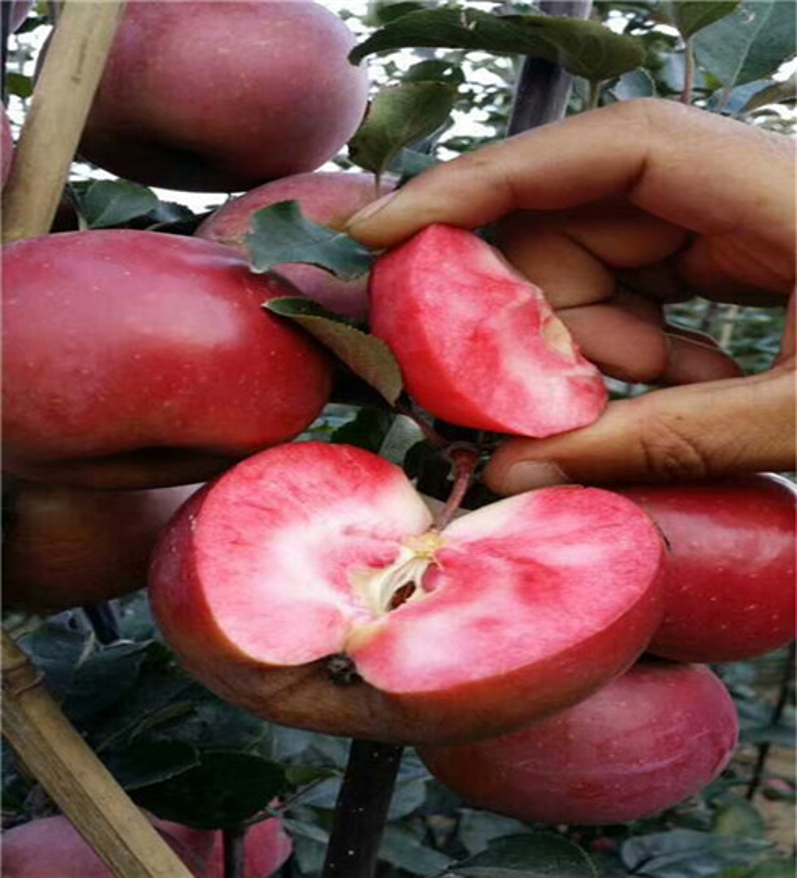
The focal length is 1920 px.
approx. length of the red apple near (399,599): 8.7 cm
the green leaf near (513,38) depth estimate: 38.1 cm
